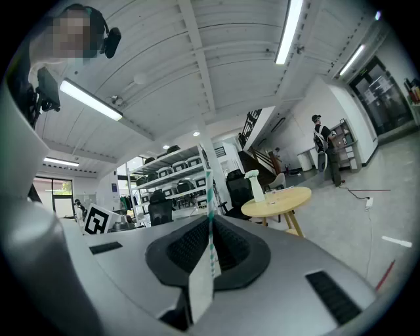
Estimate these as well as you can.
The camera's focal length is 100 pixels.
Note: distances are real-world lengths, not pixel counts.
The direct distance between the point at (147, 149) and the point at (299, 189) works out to 3.70 metres.
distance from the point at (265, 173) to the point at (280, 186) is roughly 3.33 metres
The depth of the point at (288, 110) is 3.24 metres.
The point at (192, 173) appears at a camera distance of 2.45 metres.
